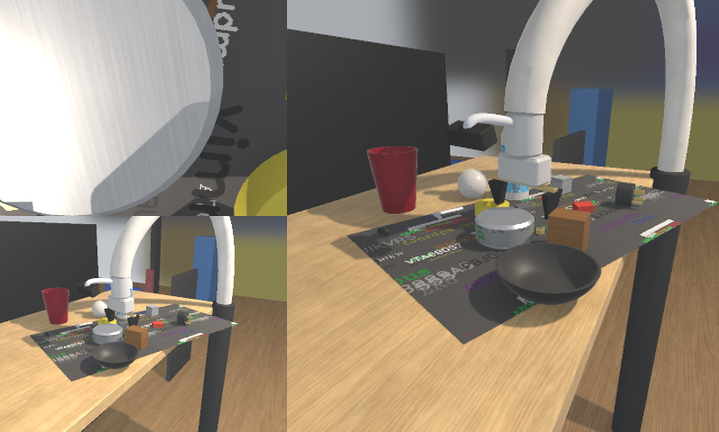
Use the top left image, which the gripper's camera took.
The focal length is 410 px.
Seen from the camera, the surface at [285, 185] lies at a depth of 13.8 centimetres.
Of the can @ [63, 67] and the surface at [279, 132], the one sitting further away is the surface at [279, 132].
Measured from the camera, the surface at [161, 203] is 16.3 centimetres away.
